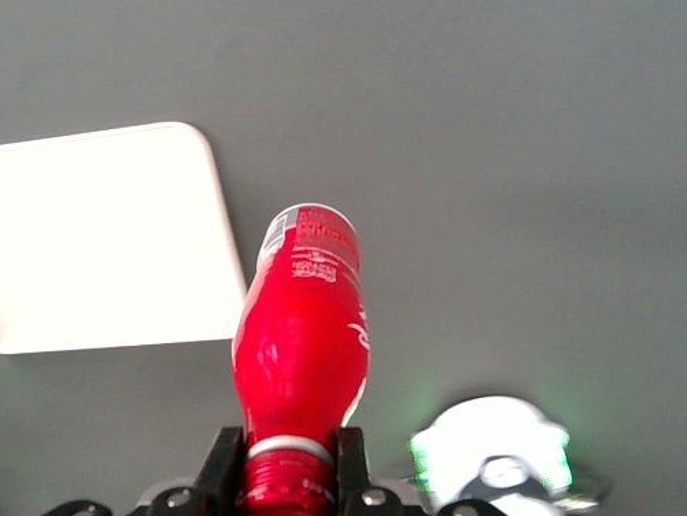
- depth to point (424, 485): 70.3 centimetres
- more remote of point (412, 212) and point (586, 379): point (586, 379)
- measured depth of point (569, 426): 68.3 centimetres
- range to point (279, 99): 51.6 centimetres
- farther object (point (499, 449) | point (122, 486)): point (122, 486)
